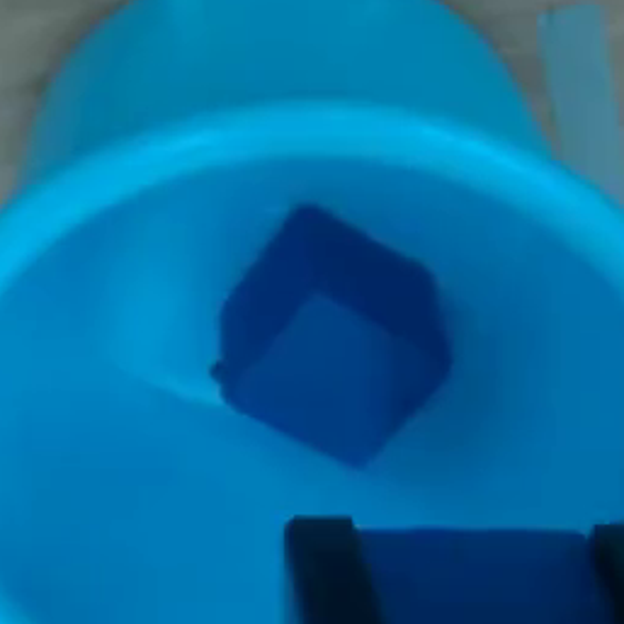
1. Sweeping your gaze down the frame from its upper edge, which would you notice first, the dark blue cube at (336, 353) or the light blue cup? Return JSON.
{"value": "the dark blue cube"}
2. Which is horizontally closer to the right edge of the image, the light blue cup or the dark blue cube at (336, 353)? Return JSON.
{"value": "the dark blue cube"}
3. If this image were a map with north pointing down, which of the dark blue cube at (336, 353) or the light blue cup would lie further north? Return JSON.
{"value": "the light blue cup"}
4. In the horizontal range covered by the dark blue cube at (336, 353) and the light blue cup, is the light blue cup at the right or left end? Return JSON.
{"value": "left"}
